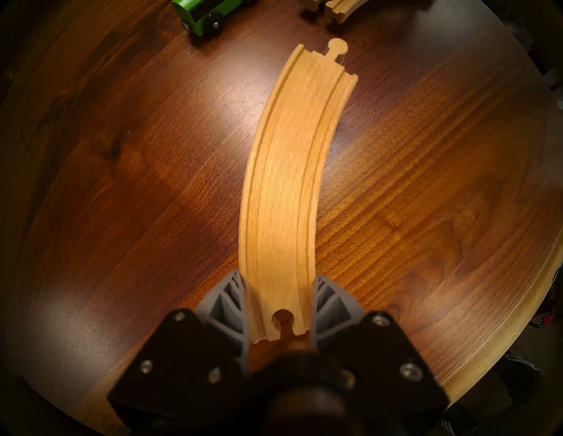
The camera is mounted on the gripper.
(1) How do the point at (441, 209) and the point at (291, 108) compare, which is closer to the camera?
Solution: The point at (291, 108).
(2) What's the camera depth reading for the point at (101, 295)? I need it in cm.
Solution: 16.0 cm.
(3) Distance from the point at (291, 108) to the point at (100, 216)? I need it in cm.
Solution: 17.1 cm.
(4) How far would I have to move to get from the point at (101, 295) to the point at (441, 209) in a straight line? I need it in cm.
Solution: 28.5 cm.
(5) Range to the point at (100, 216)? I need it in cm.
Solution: 15.7 cm.
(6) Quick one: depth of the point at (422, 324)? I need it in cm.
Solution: 15.1 cm.
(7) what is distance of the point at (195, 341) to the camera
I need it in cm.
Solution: 6.6 cm.
